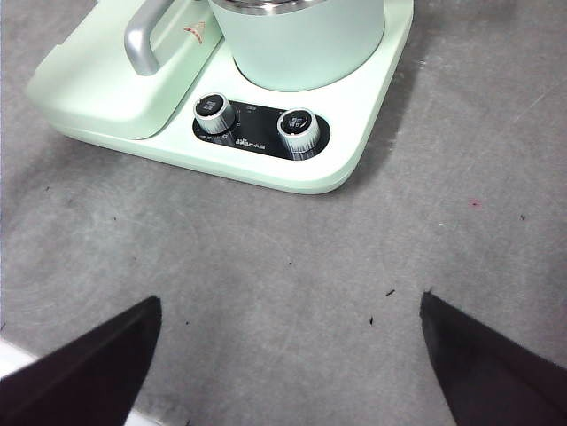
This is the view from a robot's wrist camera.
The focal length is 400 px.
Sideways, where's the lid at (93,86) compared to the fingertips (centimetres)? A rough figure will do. 19 left
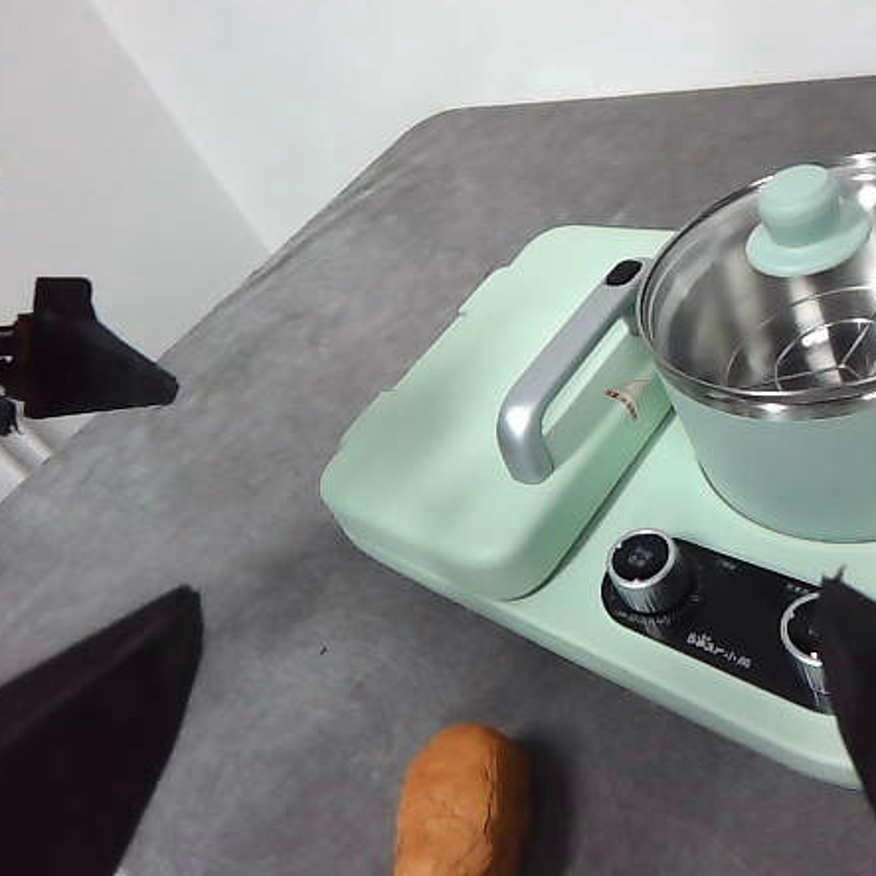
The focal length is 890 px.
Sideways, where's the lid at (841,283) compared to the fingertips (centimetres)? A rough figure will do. 13 right
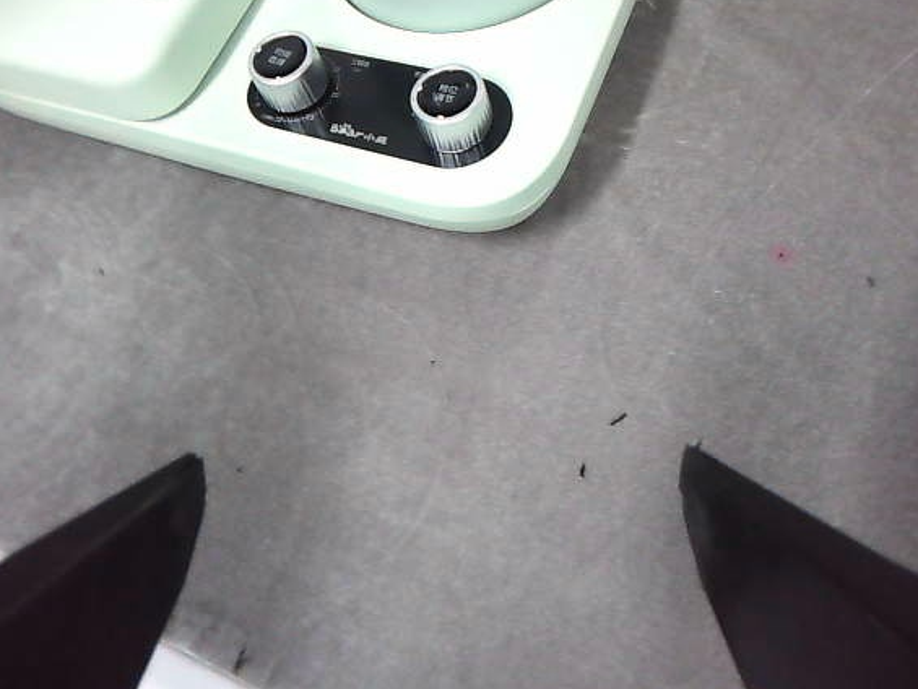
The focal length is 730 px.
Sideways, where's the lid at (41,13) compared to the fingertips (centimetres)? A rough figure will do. 20 left
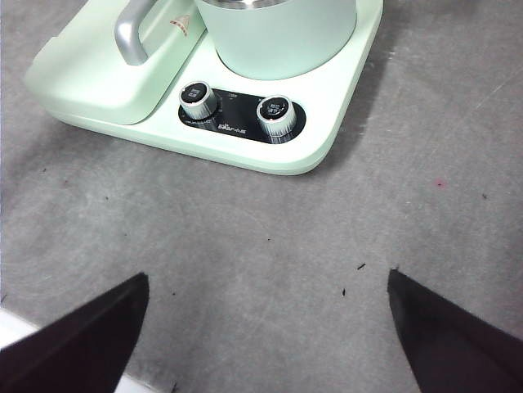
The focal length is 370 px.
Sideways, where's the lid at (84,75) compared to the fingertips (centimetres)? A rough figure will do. 19 left
